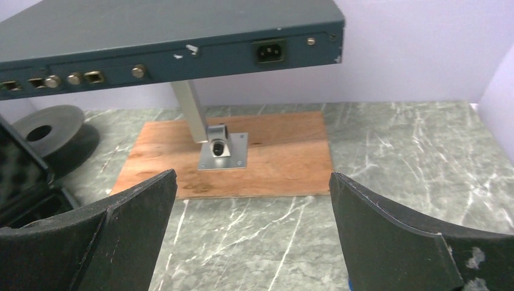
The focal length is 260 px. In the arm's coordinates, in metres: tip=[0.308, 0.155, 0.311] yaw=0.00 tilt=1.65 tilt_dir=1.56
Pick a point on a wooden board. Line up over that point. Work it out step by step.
Wooden board: pixel (288, 170)
Going straight down, the gripper lands: below the image
Error right in the image ≈ 0.018 m
Error up in the image ≈ 0.235 m
Image right, in the arm's axes = (cos(yaw), sin(yaw)) = (cos(0.00), sin(0.00)) = (1.000, 0.000)
Image up, in the arm's axes = (-sin(yaw), cos(yaw)) = (0.000, 1.000)
Move = error right × image right + error up × image up = 0.018 × (1.000, 0.000) + 0.235 × (0.000, 1.000) = (0.018, 0.235) m
New position = tip + move = (0.308, 0.155) + (0.018, 0.235) = (0.326, 0.390) m
Length of the move = √(0.018² + 0.235²) = 0.236 m
Lined up to begin with (within 0.02 m)? 0.236 ≥ 0.02, so no
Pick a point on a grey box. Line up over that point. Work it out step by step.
Grey box: pixel (190, 39)
Going straight down, the gripper lands: below the image
Error right in the image ≈ -0.058 m
Error up in the image ≈ 0.149 m
Image right, in the arm's axes = (cos(yaw), sin(yaw)) = (cos(0.00), sin(0.00)) = (1.000, 0.000)
Image up, in the arm's axes = (-sin(yaw), cos(yaw)) = (0.000, 1.000)
Move = error right × image right + error up × image up = -0.058 × (1.000, 0.000) + 0.149 × (0.000, 1.000) = (-0.058, 0.149) m
New position = tip + move = (0.308, 0.155) + (-0.058, 0.149) = (0.250, 0.304) m
Length of the move = √((-0.058)² + 0.149²) = 0.160 m
Lined up to begin with (within 0.02 m)? 0.160 ≥ 0.02, so no
